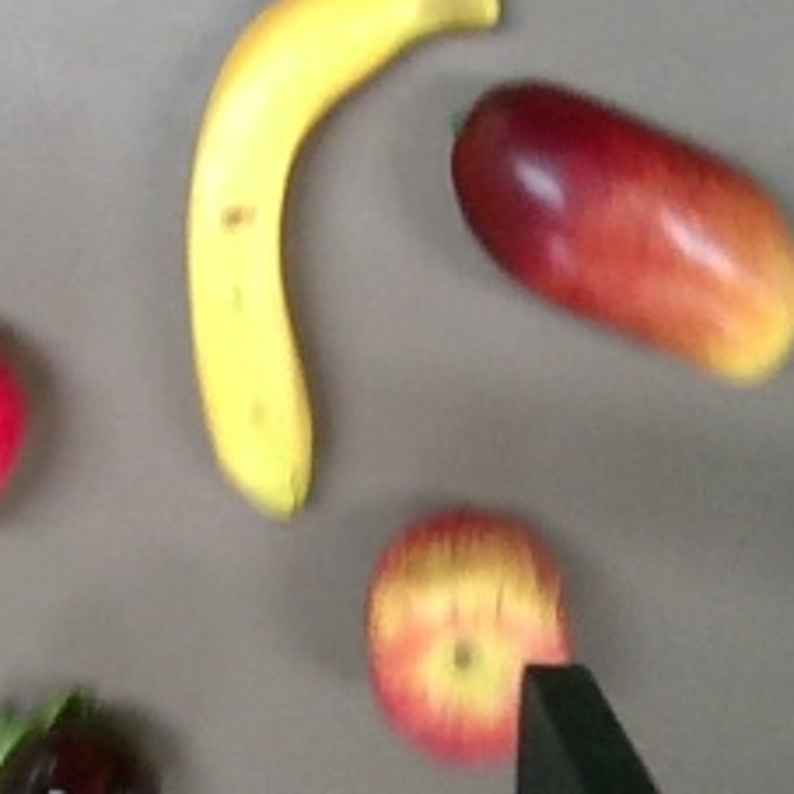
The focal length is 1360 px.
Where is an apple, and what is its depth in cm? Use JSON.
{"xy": [466, 592], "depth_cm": 41.7}
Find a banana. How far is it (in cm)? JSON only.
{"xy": [327, 33], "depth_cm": 43.6}
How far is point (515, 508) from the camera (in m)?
0.474
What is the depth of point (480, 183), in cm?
41.8
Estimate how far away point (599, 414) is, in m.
0.465
